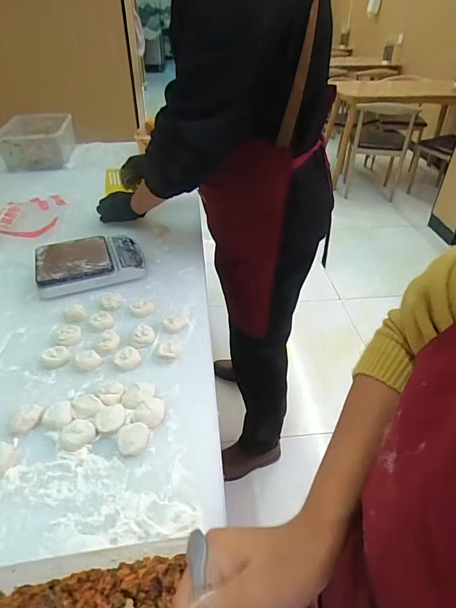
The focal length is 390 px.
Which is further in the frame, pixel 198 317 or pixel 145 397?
pixel 198 317

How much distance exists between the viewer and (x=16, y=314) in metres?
0.754

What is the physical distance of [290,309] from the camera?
104.6cm

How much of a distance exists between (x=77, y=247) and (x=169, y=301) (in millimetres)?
268

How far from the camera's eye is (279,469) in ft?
4.496

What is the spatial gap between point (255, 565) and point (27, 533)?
327 millimetres

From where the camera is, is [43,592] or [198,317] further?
[198,317]

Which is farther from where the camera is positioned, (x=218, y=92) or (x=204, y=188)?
(x=204, y=188)

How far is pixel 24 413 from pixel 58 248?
421 mm

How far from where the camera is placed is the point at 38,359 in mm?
650

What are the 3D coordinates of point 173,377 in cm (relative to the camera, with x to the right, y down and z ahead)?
(-8.6, 11.6, 61.7)

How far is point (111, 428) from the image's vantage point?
1.763 ft

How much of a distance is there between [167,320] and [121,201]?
46.2 cm

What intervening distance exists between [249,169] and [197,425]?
0.515 meters

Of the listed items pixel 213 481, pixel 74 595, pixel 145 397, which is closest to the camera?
pixel 74 595

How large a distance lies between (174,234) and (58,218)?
0.332 meters

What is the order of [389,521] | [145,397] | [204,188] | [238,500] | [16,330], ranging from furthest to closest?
[238,500]
[204,188]
[16,330]
[145,397]
[389,521]

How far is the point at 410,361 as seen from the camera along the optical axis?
13.63 inches

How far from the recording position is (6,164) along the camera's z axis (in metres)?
1.347

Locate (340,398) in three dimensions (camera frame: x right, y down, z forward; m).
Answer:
(0.492, 0.413, 1.707)

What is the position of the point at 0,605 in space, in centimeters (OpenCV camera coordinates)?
(-19.2, 25.5, 33.1)

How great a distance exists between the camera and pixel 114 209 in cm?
102.7

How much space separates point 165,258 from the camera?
0.897 meters
